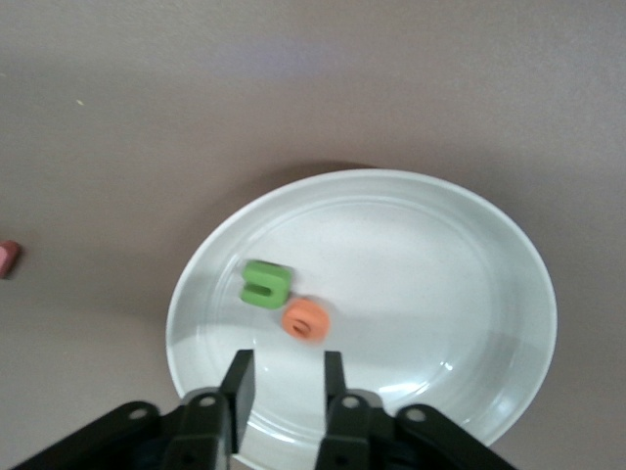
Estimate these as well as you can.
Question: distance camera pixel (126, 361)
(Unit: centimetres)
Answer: about 22.7 cm

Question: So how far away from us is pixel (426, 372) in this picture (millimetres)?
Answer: about 225 mm

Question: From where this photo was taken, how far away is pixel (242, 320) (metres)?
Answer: about 0.208 m

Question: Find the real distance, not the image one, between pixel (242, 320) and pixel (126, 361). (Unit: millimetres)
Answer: about 81 mm

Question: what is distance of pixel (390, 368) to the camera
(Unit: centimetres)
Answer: about 22.4 cm

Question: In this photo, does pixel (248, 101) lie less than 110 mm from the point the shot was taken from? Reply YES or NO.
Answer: NO

